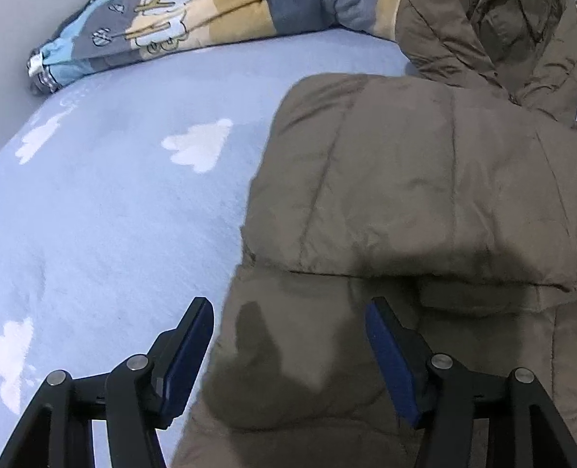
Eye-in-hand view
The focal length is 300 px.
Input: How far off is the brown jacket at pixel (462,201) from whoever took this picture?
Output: 0.126 m.
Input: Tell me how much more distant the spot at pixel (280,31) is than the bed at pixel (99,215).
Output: 0.174 m.
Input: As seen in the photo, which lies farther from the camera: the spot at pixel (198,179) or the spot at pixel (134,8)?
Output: The spot at pixel (134,8).
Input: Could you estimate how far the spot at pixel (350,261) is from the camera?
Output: 0.138 m.
